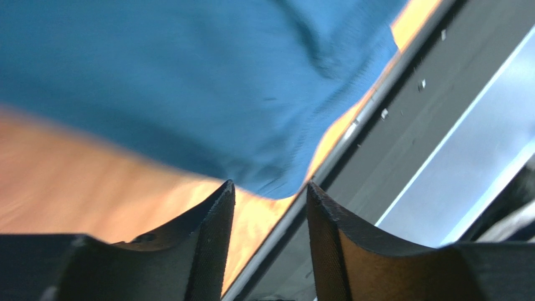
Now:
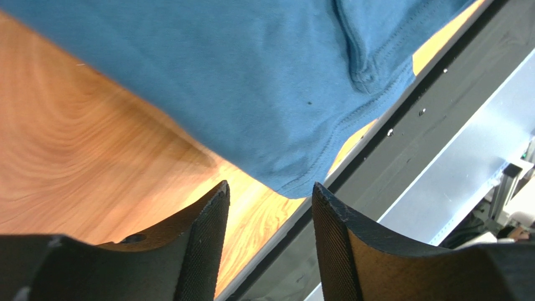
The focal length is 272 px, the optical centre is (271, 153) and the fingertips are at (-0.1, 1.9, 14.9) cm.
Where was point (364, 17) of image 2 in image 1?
out of view
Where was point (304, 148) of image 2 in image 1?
[276, 147]
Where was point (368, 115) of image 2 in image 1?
[346, 101]
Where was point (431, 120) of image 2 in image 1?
[435, 93]
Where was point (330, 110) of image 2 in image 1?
[298, 103]
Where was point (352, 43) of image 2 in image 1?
[304, 25]
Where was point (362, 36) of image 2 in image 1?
[314, 16]
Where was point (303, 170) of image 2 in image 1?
[278, 171]
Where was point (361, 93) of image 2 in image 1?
[330, 79]
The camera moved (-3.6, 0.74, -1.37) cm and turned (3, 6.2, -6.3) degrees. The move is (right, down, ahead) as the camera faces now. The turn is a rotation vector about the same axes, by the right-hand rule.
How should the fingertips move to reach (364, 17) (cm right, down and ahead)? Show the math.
In image 1: out of view, so can't triangulate
Estimated depth: about 14.2 cm
Right of the camera = (x - centre x) * depth / focal length = (364 - 271) * 14.2 / 272 = 4.9 cm
Down from the camera = (y - centre y) * depth / focal length = (17 - 153) * 14.2 / 272 = -7.1 cm
Offset = (right, down, depth) - fingertips = (4.9, -7.1, 14.2) - (-0.1, 1.9, 14.9) = (5.0, -9.0, -0.7) cm
Would closing now pinch that exact spot? no
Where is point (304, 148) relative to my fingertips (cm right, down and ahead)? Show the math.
In image 1: (276, 147)
Lens distortion: small
Without the rotation = (276, 147) rotated by (-3, -6.2, 6.3) degrees = (246, 160)
Parallax in x = 246 - 304 = -58 px
Pixels from centre = 246 - 271 = -25 px
Depth = (focal length * move right - pixels from centre * move ahead) / parallax = (272 * (-3.6) - (-25) * (-1.37)) / (-58) = (-979.2 - 34.25) / (-58) = -1013.45 / (-58) = 17.5 cm
Right of the camera = (x - centre x) * depth / focal length = (304 - 271) * 17.5 / 272 = 2.1 cm
Down from the camera = (y - centre y) * depth / focal length = (148 - 153) * 17.5 / 272 = -0.3 cm
Offset = (right, down, depth) - fingertips = (2.1, -0.3, 17.5) - (-0.1, 1.9, 14.9) = (2.2, -2.2, 2.6) cm
Would closing now pinch that exact spot? no
